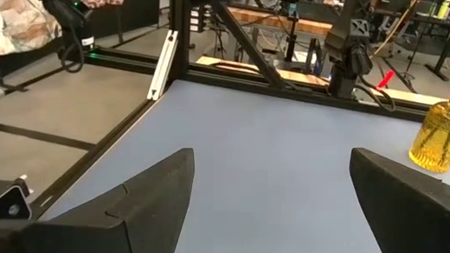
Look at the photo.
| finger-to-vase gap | 41.2cm. |
